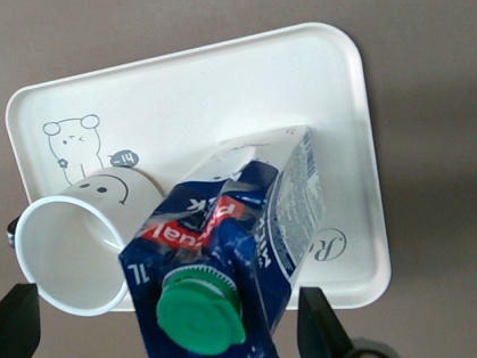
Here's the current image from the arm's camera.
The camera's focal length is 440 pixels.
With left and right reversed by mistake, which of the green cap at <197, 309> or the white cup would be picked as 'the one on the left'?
the green cap

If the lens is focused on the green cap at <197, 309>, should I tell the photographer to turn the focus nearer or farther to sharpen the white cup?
farther

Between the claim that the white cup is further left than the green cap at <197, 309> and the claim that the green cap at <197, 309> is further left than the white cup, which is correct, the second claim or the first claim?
the first claim

